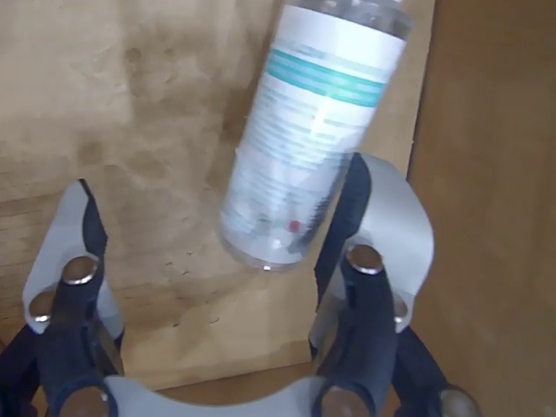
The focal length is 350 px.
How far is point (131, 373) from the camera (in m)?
0.206
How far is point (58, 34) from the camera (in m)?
0.118
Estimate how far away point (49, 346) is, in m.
0.071
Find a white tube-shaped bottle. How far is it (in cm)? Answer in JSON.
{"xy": [344, 27], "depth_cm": 9.4}
